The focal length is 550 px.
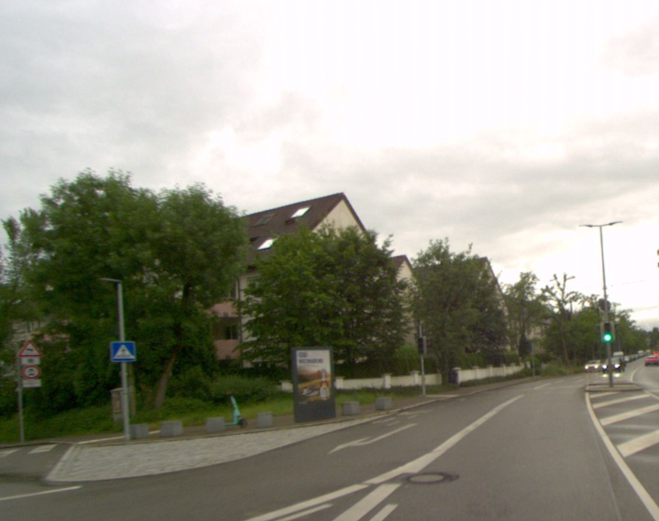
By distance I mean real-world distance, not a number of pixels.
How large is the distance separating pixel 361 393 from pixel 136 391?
9.43m

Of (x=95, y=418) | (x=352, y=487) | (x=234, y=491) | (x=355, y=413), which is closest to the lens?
(x=352, y=487)

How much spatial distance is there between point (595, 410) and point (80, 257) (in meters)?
20.5

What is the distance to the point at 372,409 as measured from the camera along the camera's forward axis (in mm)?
22377

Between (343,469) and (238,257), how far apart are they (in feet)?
60.8

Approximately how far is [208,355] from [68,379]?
20.7 ft

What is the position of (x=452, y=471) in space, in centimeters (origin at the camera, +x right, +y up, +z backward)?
(181, -315, -780)

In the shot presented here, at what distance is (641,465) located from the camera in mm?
6940

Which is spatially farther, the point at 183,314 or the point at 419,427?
the point at 183,314

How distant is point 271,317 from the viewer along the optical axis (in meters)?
30.2

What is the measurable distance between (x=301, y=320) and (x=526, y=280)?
48.4m

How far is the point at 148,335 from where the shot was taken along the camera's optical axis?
2553cm

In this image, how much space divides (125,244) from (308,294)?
25.6 feet

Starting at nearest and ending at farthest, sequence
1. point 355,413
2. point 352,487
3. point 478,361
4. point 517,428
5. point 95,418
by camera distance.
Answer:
point 352,487, point 517,428, point 355,413, point 95,418, point 478,361

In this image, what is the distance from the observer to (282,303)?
2918cm

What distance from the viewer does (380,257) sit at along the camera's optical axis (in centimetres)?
3032

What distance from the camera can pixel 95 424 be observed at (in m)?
28.6

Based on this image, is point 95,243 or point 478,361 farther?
point 478,361

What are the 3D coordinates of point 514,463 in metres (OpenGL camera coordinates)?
(2.88, -3.17, -7.97)

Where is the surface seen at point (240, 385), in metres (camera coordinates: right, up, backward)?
(-3.91, -5.85, -27.24)

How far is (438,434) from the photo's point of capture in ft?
40.5

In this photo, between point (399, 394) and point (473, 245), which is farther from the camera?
point (473, 245)

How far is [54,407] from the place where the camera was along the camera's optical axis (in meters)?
31.5
